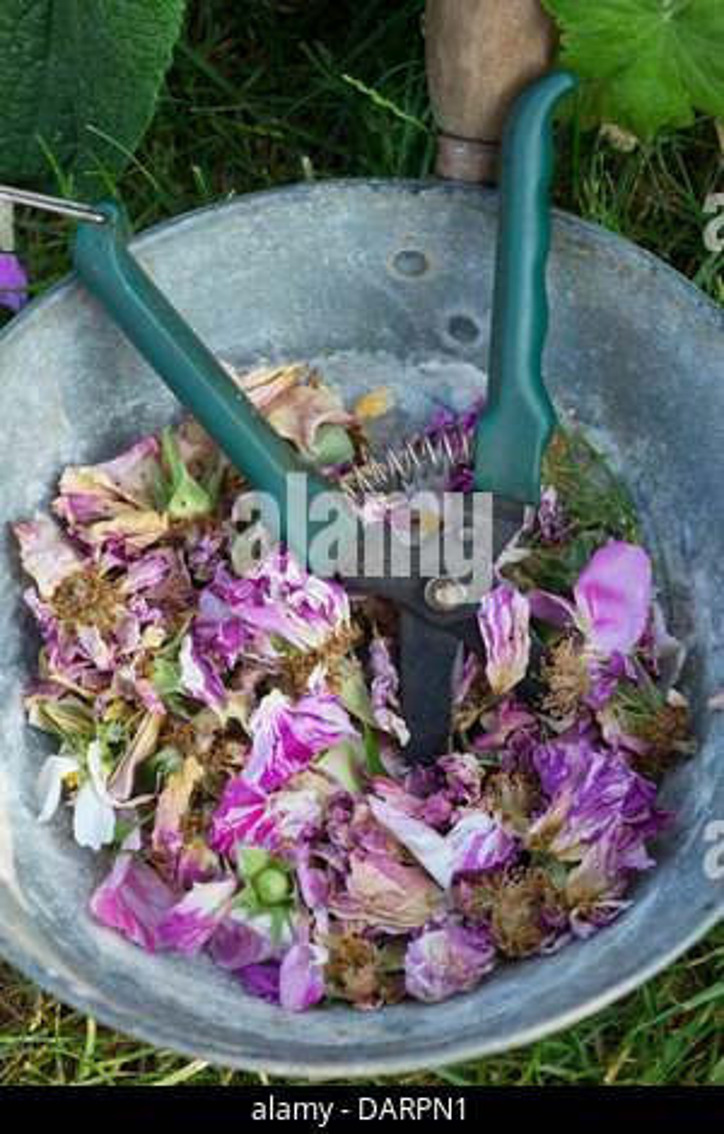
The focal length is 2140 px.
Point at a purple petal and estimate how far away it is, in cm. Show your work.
Location: (133, 898)
Edges: (124, 843), (148, 951)
Span in the image = √((148 - 124)² + (951 - 843)²) = 111 px
Actual span ≈ 3.4 cm
Distance from the camera = focal length × actual span / span in the image = 2140 × 3.4 / 111 = 65.5 cm
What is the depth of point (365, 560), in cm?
65.6
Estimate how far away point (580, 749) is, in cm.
64.9
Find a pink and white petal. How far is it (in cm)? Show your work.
Location: (614, 597)
Edges: (606, 655), (623, 544)
Span in the image = √((623 - 606)² + (655 - 544)²) = 112 px
Actual span ≈ 3.4 cm
Distance from the camera = focal length × actual span / span in the image = 2140 × 3.4 / 112 = 65.0 cm
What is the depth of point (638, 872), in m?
0.642
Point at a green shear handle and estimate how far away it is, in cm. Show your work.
Location: (520, 305)
Edges: (510, 498), (539, 83)
Span in the image = √((539 - 510)² + (498 - 83)²) = 416 px
Actual span ≈ 12.7 cm
Distance from the camera = focal length × actual span / span in the image = 2140 × 12.7 / 416 = 65.3 cm
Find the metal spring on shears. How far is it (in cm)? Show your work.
Location: (413, 462)
Edges: (346, 483), (474, 442)
Span in the image = √((474 - 346)² + (483 - 442)²) = 134 px
Actual span ≈ 4.4 cm
Distance from the camera = focal length × actual span / span in the image = 2140 × 4.4 / 134 = 70.3 cm
